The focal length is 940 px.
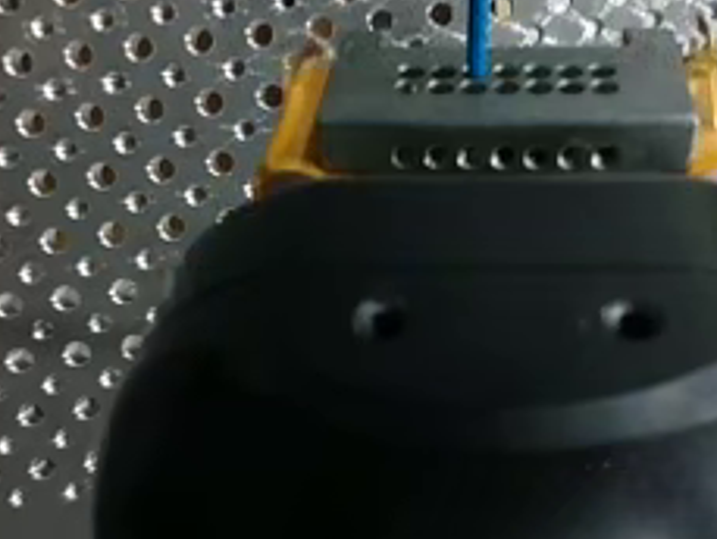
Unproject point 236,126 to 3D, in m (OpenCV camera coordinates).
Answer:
(-0.041, -0.048, 0.324)

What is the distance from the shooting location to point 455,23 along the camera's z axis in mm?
310

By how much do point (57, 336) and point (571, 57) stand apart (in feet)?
0.856

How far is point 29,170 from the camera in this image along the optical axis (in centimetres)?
33.3

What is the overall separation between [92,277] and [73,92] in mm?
63

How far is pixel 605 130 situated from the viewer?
115mm

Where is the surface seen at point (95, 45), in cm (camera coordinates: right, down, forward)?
(-8.6, -7.4, 32.3)

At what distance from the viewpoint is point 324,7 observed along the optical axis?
313mm

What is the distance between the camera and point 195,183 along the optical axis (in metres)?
0.329

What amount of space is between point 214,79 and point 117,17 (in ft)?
0.120

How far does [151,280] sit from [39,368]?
0.168 feet

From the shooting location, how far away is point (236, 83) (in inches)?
12.63

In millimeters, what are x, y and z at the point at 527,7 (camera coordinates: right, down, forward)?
(56, -87, 307)

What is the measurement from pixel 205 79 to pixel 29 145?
6.3 cm

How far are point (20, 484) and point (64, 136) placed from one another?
12.6 centimetres

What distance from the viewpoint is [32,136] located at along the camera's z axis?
0.331m

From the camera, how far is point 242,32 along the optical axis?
1.041 ft

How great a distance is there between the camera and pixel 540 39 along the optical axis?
31.0cm
